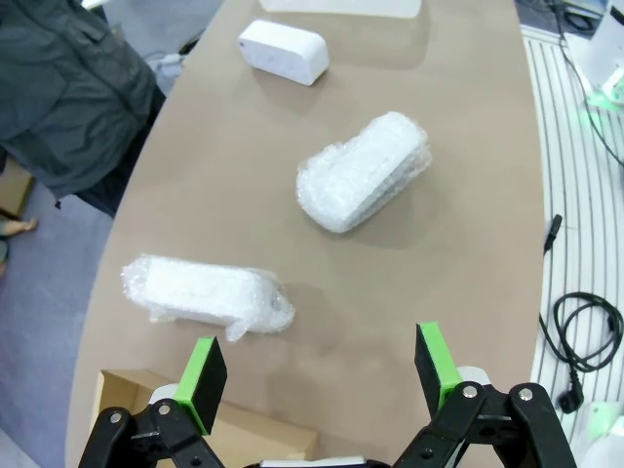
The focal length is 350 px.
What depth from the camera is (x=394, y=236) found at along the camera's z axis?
412mm

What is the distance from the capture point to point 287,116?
490mm

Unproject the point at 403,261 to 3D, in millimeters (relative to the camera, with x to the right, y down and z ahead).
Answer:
(103, 26, 402)

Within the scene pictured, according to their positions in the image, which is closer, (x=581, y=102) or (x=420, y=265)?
(x=420, y=265)

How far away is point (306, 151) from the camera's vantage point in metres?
0.466

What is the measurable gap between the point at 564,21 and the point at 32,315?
369.9 cm

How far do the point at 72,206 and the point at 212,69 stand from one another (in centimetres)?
167.8

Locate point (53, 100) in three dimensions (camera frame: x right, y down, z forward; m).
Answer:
(-0.448, -0.238, 0.457)

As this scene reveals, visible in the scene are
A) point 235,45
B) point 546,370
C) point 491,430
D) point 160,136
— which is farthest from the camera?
point 235,45

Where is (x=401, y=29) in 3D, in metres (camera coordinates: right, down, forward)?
(0.147, -0.354, 0.514)

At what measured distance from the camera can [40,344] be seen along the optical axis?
1.482 m

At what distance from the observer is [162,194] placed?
1.593 ft

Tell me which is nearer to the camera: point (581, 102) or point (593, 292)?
point (593, 292)

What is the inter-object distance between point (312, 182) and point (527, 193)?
0.926ft

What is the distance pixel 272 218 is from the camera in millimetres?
444

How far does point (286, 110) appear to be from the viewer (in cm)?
49.4

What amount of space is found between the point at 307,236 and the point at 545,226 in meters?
0.404

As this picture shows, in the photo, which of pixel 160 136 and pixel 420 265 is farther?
pixel 160 136

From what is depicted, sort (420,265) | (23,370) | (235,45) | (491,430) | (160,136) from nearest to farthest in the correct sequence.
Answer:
(491,430) → (420,265) → (160,136) → (235,45) → (23,370)

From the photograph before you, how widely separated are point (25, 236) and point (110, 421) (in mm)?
2413

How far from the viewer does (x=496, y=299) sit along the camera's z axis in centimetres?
37.0

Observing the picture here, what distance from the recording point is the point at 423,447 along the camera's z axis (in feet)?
0.246

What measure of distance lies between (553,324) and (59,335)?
202.6 cm
